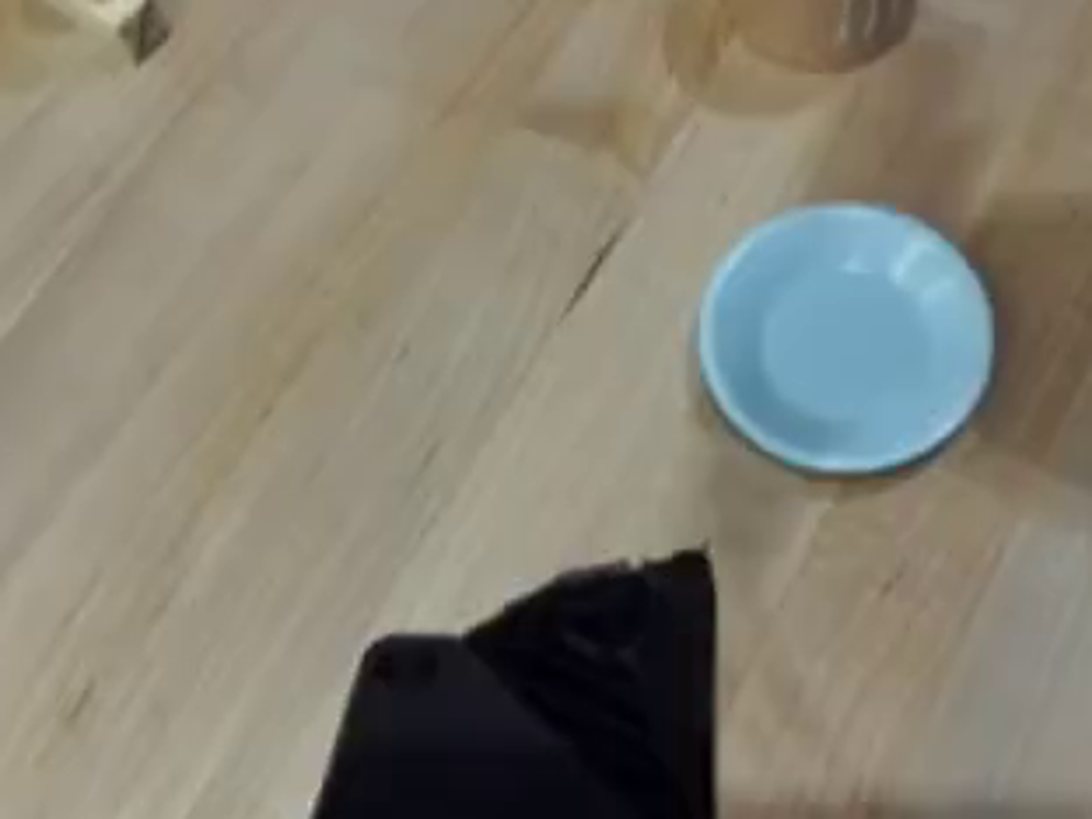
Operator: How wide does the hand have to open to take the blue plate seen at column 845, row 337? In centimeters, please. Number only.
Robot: 7.9
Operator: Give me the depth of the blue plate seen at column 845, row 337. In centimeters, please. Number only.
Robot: 34.9
